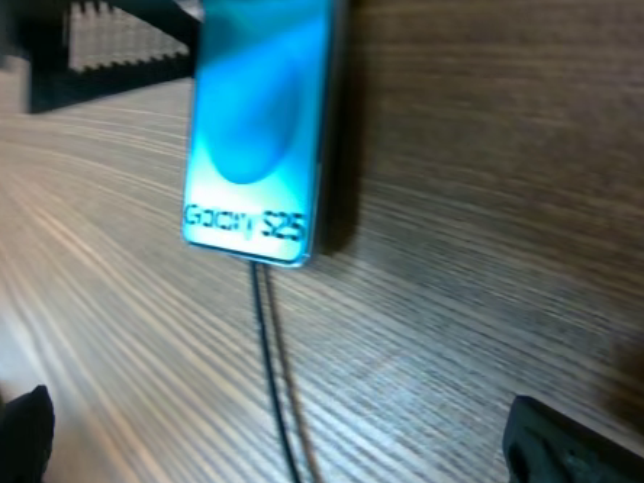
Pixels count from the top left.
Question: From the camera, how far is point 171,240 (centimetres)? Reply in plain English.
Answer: Point 171,240 has a depth from the camera of 22.2 centimetres.

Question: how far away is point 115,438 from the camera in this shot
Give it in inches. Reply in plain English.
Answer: The estimated depth of point 115,438 from the camera is 10.5 inches.

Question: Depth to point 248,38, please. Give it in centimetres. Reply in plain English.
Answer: From where the picture was taken, point 248,38 is about 15.9 centimetres away.

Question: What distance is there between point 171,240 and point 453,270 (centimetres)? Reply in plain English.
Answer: The distance separating point 171,240 and point 453,270 is roughly 14.2 centimetres.

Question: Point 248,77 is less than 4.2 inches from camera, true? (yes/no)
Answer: No.

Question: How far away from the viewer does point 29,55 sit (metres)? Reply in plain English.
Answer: Point 29,55 appears at a camera distance of 0.155 metres.

